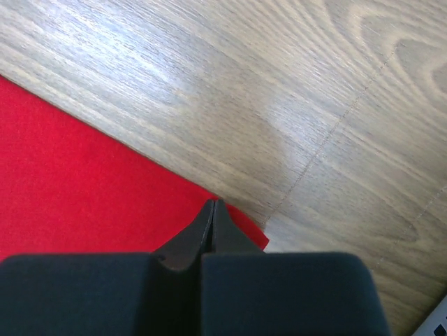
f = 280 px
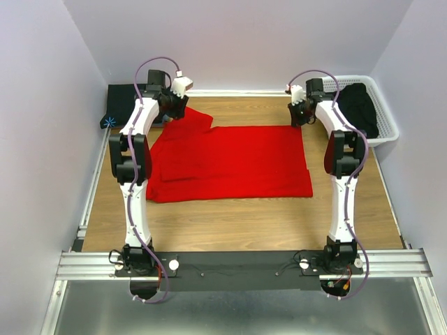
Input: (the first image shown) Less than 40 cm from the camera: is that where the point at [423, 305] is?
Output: Yes
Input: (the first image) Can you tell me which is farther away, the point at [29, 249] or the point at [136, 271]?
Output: point at [29, 249]
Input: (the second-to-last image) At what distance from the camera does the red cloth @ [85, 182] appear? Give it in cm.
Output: 15.3
